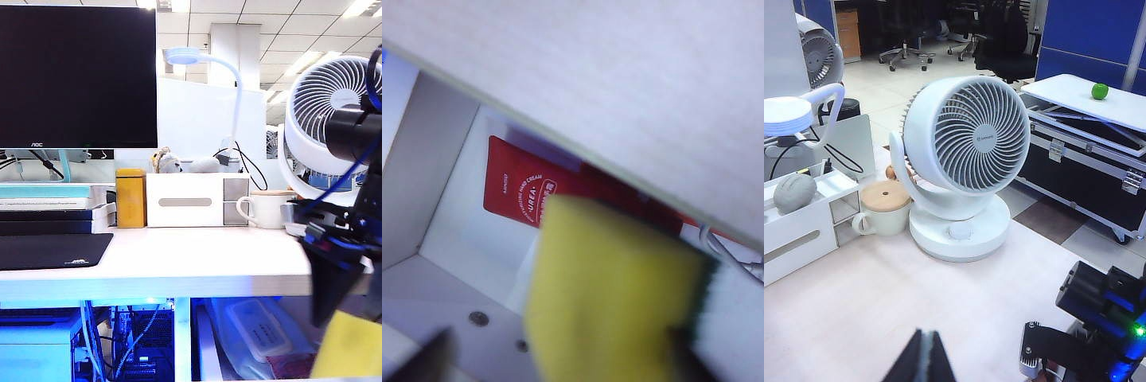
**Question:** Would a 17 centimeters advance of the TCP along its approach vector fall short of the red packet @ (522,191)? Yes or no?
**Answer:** no

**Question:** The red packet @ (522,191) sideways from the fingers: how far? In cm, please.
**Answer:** left by 3.5

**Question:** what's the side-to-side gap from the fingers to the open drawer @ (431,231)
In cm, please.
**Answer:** left by 10.5

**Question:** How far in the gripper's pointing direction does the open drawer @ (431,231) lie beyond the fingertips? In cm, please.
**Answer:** 13.2

